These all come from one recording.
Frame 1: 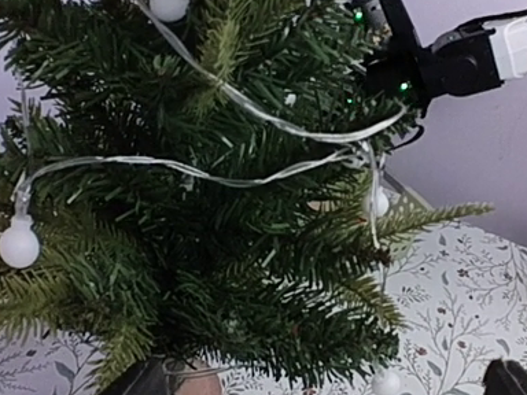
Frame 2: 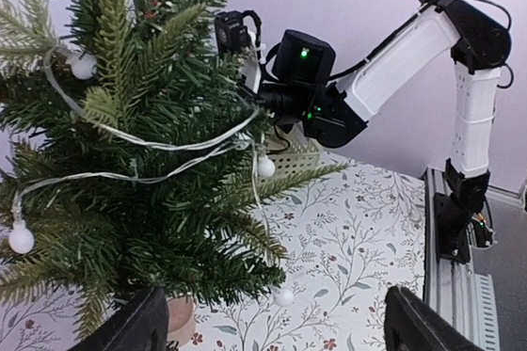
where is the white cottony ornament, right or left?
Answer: left
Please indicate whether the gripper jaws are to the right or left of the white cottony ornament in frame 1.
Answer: left
